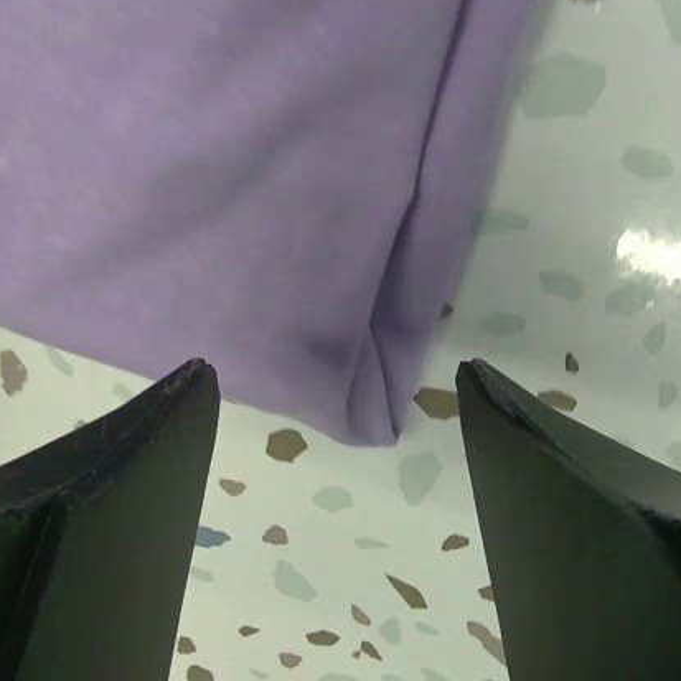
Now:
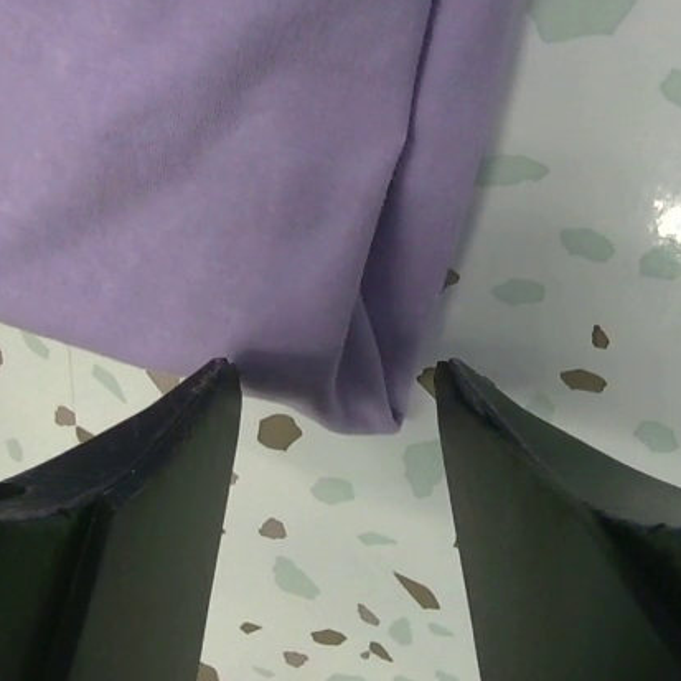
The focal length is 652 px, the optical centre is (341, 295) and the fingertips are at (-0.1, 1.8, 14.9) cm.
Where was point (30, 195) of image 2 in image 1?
[81, 231]
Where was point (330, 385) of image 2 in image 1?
[341, 401]
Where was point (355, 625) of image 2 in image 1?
[348, 625]
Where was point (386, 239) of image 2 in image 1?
[394, 275]
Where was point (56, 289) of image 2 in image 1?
[97, 313]
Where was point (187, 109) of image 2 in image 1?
[228, 164]
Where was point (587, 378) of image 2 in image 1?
[561, 398]
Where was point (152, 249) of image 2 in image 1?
[188, 280]
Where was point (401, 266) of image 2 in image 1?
[406, 298]
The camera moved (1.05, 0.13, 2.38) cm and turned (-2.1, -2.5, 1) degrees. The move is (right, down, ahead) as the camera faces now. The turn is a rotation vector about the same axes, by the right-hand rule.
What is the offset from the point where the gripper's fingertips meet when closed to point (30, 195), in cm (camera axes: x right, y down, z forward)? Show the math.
In image 1: (81, 231)
Lens distortion: small
Corrected for the turn = (81, 231) rotated by (2.1, 2.5, -1) degrees = (111, 212)
Disparity in x = 111 − 30 = 81 px
Pixels from centre = 111 − 341 = -230 px
Depth = (focal length × move right − pixels from centre × move ahead) ÷ disparity = (652 × 1.05 − (-230) × 2.38) ÷ 81 = (684.6 − (-547.4)) ÷ 81 = 1232 ÷ 81 = 15.2 cm
Right of the camera = (x − centre x) × depth ÷ focal length = (30 − 341) × 15.2 ÷ 652 = -7.3 cm
Down from the camera = (y − centre y) × depth ÷ focal length = (195 − 295) × 15.2 ÷ 652 = -2.3 cm
Offset = (right, down, depth) − fingertips = (-7.3, -2.3, 15.2) − (-0.1, 1.8, 14.9) = (-7.2, -4.1, 0.3) cm
If I closed now, would that point be between the fingertips? no
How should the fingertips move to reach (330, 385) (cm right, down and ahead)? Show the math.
In image 1: (341, 401)
Lens distortion: small
Corrected for the turn = (341, 401) rotated by (2.1, 2.5, -1) degrees = (371, 376)
Disparity in x = 371 − 330 = 41 px
Pixels from centre = 371 − 341 = 30 px
Depth = (focal length × move right − pixels from centre × move ahead) ÷ disparity = (652 × 1.05 − 30 × 2.38) ÷ 41 = (684.6 − 71.4) ÷ 41 = 613.2 ÷ 41 = 15.0 cm
Right of the camera = (x − centre x) × depth ÷ focal length = (330 − 341) × 15.0 ÷ 652 = -0.3 cm
Down from the camera = (y − centre y) × depth ÷ focal length = (385 − 295) × 15.0 ÷ 652 = 2.1 cm
Offset = (right, down, depth) − fingertips = (-0.3, 2.1, 15.0) − (-0.1, 1.8, 14.9) = (-0.2, 0.3, 0.1) cm
If I closed now, would that point be between the fingertips? yes
